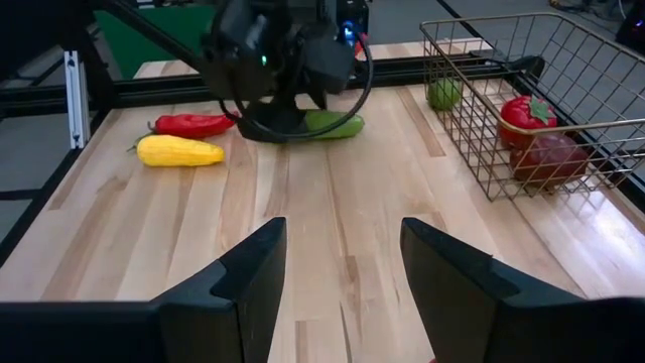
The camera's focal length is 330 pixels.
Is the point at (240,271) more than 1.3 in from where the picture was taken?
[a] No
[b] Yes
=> b
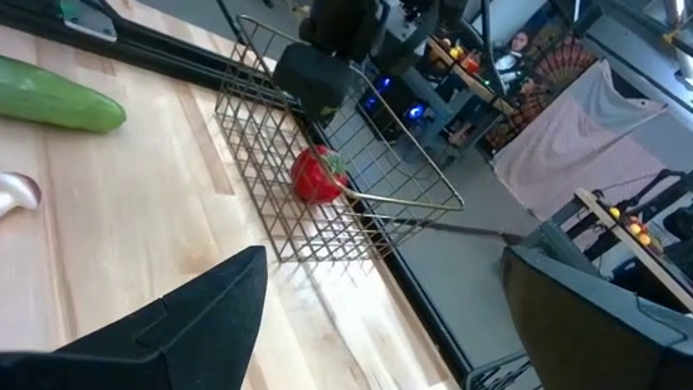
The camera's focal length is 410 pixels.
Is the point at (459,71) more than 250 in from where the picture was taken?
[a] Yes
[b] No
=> b
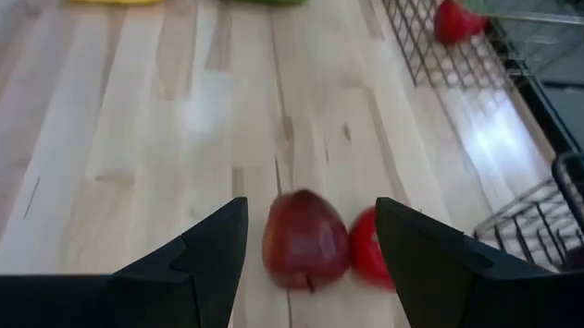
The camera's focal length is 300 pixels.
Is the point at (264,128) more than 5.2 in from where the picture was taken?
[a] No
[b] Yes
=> b
